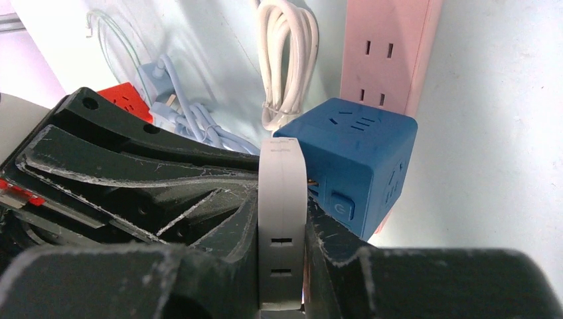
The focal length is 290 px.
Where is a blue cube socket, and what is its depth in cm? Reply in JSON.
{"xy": [354, 137], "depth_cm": 14.4}
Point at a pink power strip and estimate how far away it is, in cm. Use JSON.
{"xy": [392, 26], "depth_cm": 14.0}
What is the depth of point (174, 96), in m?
0.345
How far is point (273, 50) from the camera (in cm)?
19.0
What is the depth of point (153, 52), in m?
0.330
